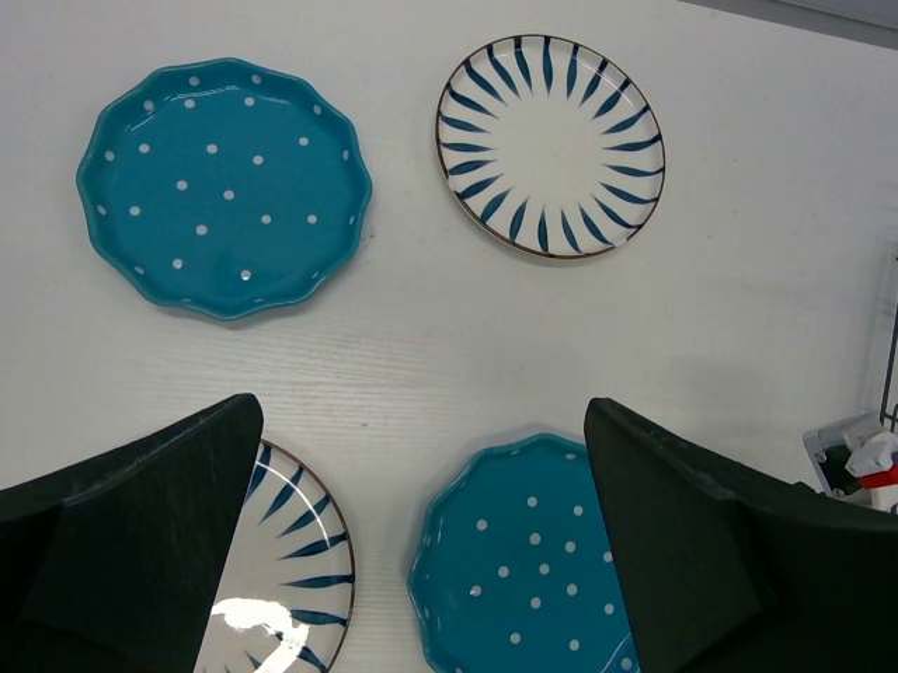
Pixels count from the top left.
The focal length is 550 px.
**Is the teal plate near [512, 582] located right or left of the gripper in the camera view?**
Right.

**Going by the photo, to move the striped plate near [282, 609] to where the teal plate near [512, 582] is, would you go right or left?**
Right.

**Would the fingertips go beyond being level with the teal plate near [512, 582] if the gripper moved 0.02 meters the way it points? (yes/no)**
No.

